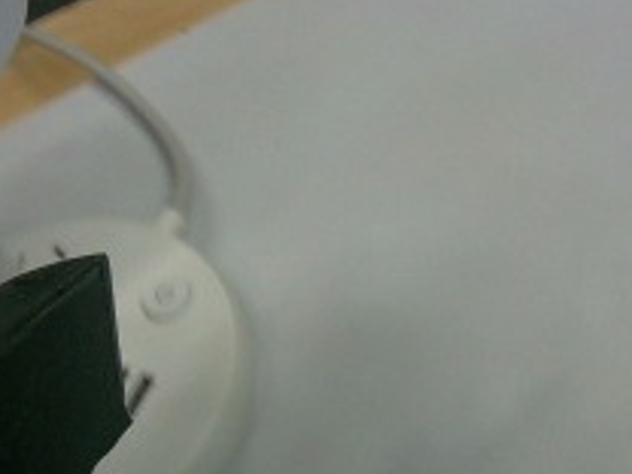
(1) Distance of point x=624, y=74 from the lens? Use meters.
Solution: Approximately 0.306 meters.
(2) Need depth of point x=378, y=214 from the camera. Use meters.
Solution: Depth: 0.269 meters.
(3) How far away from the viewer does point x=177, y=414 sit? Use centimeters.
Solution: Somewhere near 19.5 centimeters.
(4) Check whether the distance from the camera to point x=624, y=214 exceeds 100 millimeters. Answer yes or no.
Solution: Yes
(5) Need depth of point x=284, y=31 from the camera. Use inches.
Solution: Close to 13.6 inches.
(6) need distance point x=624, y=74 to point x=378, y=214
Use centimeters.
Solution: I'd say 14.5 centimeters.
